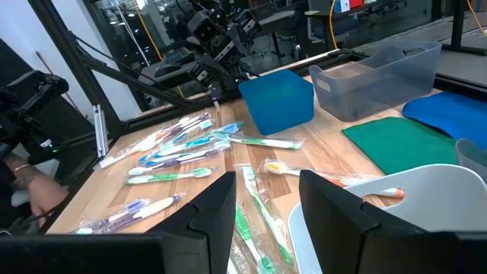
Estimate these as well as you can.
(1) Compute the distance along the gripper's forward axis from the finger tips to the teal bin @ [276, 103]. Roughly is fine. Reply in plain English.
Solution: The teal bin @ [276, 103] lies ahead of the gripper tips, along the gripper axis, by 35cm.
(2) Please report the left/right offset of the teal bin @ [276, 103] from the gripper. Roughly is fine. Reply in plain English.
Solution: The left/right gap between the gripper fingers and the teal bin @ [276, 103] measures 4cm right.
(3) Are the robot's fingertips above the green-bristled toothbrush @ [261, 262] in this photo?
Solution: Yes.
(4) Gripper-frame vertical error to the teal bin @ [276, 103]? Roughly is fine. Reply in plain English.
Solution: In the gripper's frame, the vertical correction needed to align with the teal bin @ [276, 103] is 5cm down.
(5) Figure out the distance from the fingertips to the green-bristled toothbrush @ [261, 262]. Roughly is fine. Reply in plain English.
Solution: The green-bristled toothbrush @ [261, 262] is located 17cm from the end effector's fingertips.
